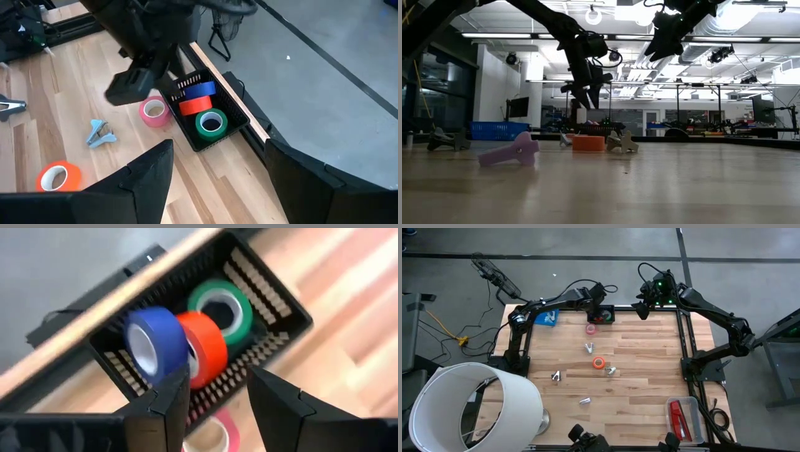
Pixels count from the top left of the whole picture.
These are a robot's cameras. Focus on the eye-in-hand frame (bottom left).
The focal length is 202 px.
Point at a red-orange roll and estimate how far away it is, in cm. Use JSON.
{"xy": [205, 346], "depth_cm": 15.1}
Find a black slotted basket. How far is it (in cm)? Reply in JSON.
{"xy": [273, 340], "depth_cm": 19.0}
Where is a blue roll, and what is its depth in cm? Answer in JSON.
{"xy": [154, 343], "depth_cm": 14.4}
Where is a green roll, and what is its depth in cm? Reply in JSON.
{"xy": [225, 306], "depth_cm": 20.3}
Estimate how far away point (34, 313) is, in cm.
103.3
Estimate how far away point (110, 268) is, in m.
1.07
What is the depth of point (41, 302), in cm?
104.0
